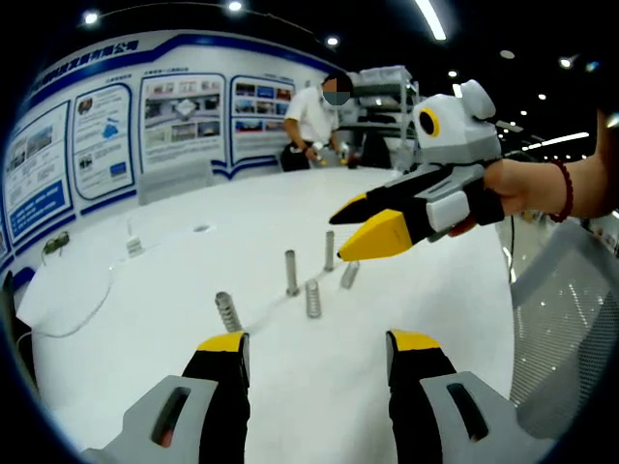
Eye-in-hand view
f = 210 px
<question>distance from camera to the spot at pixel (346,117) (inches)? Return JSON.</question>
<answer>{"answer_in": 92.8}</answer>
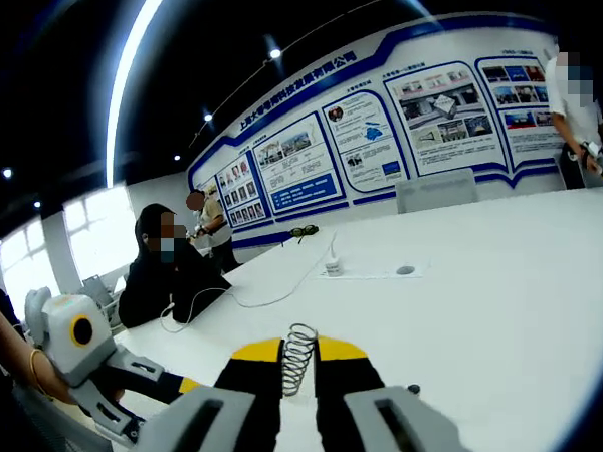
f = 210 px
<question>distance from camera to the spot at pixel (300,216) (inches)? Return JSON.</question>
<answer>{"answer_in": 111.6}</answer>
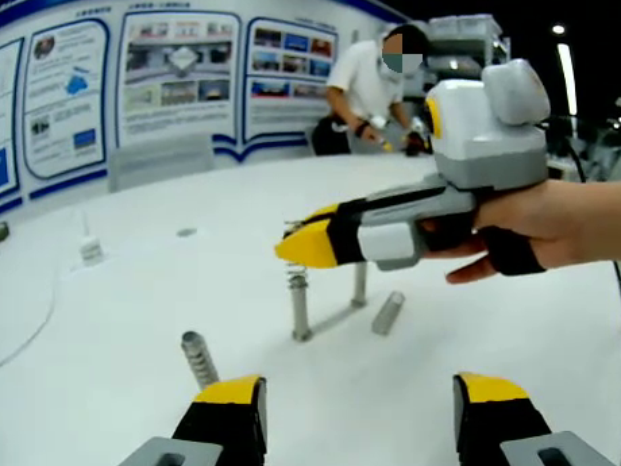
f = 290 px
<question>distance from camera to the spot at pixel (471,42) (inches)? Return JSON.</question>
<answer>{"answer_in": 67.7}</answer>
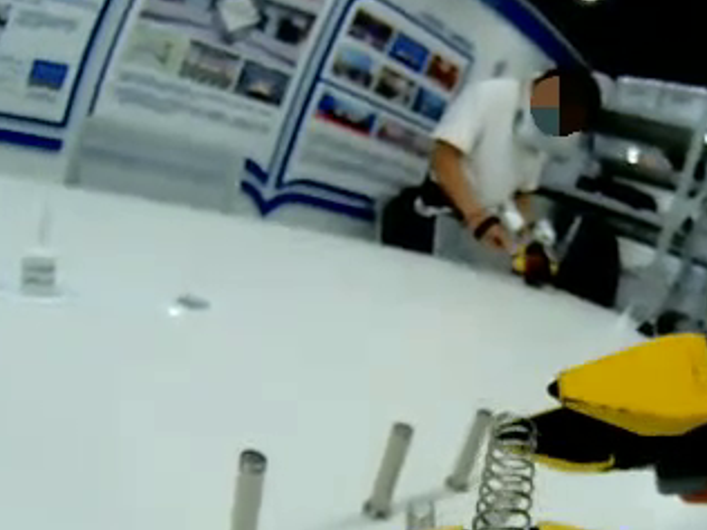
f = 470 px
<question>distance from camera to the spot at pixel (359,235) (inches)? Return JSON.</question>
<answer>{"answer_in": 111.0}</answer>
